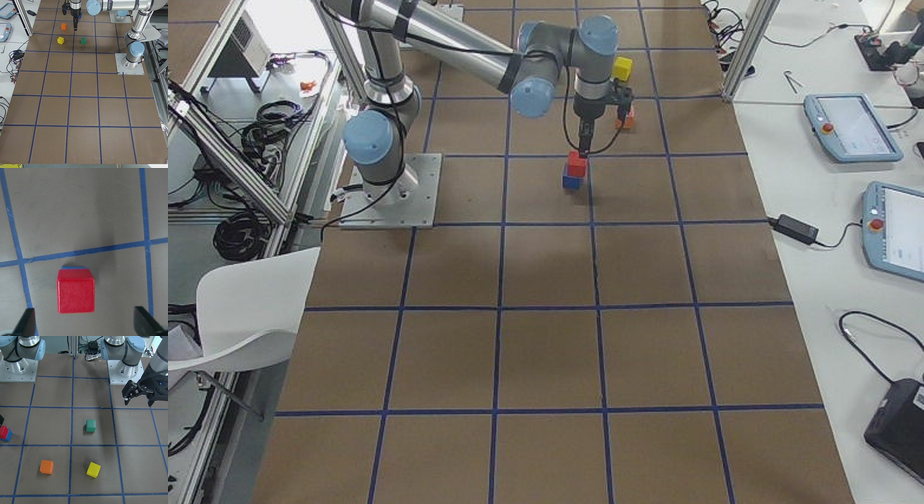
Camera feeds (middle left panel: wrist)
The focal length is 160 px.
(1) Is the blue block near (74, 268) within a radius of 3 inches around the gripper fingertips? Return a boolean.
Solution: False
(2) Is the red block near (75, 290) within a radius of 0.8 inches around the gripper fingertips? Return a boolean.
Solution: False
